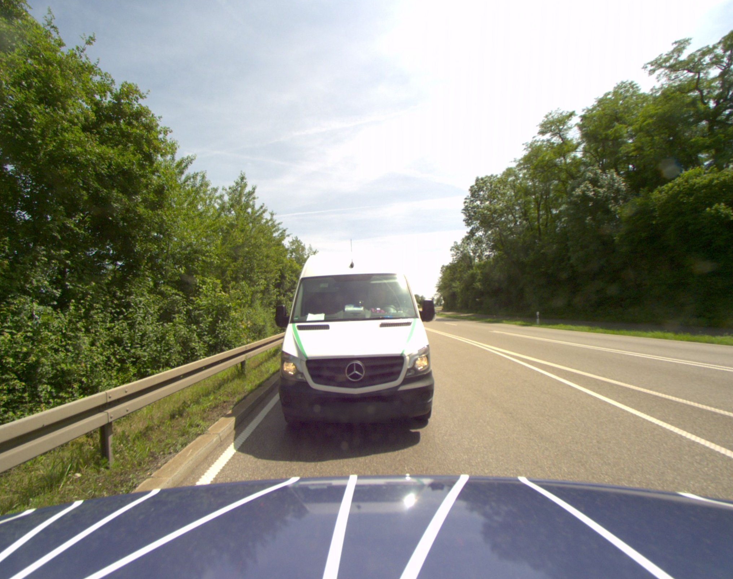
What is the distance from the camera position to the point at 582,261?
27204 mm

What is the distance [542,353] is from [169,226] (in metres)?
12.2

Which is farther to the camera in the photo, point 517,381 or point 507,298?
point 507,298

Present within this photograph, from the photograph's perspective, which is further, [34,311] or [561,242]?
[561,242]

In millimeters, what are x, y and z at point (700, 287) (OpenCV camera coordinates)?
(19285, -36, 19877)

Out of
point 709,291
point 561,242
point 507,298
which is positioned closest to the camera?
point 709,291

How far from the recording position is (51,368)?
15.8ft

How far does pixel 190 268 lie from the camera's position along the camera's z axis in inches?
412

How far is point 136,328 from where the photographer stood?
694 centimetres

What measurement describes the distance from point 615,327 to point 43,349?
3082 cm

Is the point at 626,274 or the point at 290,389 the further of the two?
the point at 626,274

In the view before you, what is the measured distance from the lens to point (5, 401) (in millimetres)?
4089

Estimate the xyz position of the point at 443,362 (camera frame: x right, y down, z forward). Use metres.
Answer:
(2.42, 2.34, 10.36)

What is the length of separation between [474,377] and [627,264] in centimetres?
2380

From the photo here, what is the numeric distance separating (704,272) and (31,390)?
92.7 feet

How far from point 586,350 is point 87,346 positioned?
589 inches

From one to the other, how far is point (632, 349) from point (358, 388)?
531 inches

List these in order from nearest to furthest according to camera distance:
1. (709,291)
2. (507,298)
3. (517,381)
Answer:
(517,381), (709,291), (507,298)

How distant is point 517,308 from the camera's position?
4342 centimetres

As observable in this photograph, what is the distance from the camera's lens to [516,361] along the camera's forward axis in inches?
406

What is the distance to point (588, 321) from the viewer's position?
29.0 meters

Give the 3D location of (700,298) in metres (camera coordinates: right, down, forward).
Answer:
(19.36, 0.57, 19.92)

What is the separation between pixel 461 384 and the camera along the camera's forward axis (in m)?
7.46
